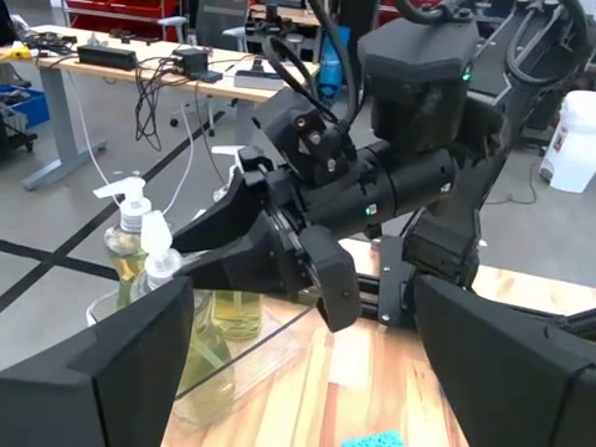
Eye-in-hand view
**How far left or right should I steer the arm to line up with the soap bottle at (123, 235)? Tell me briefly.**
For the soap bottle at (123, 235): 14.0 centimeters to the left.

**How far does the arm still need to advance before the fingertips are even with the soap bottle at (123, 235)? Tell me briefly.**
23.0 centimeters forward.

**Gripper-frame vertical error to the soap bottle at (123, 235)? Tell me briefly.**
The gripper should go 7.1 centimeters down.

